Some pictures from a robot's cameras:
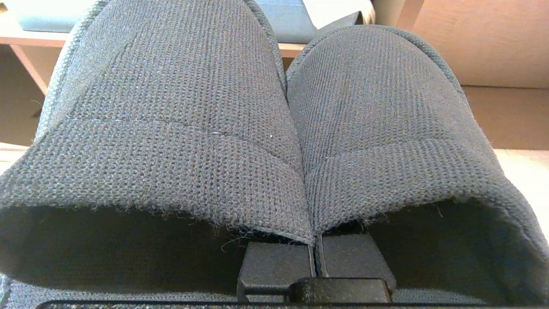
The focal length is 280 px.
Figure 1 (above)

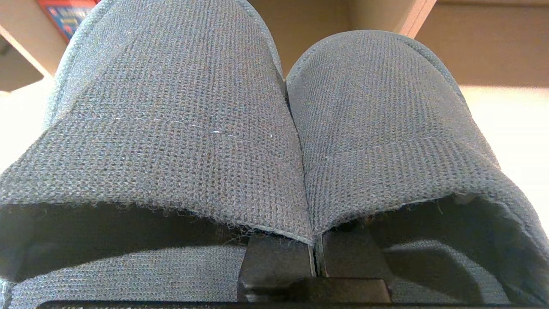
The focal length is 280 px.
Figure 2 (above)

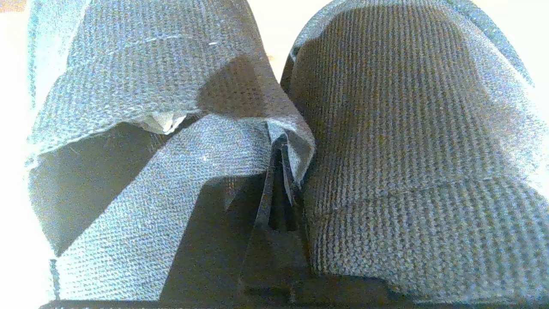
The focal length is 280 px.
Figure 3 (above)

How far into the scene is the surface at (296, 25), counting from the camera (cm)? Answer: 31.4 cm
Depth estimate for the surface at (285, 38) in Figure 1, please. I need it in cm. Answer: 58.0 cm
